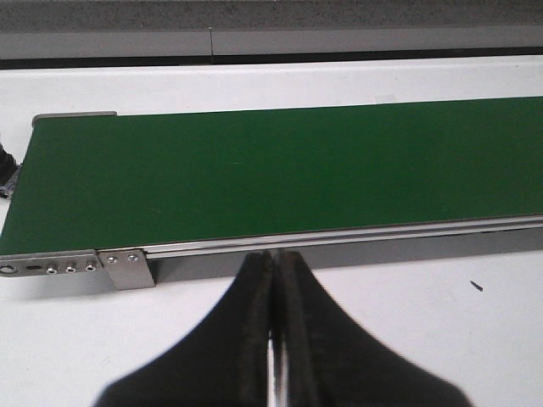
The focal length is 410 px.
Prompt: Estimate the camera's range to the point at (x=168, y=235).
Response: 0.335 m

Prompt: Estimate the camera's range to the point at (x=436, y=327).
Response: 0.370 m

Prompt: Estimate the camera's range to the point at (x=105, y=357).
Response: 0.340 m

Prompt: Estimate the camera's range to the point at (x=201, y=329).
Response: 0.077 m

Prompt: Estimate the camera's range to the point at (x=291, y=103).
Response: 0.539 m

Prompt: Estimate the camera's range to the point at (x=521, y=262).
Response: 0.415 m

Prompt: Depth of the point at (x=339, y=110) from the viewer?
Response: 0.434 m

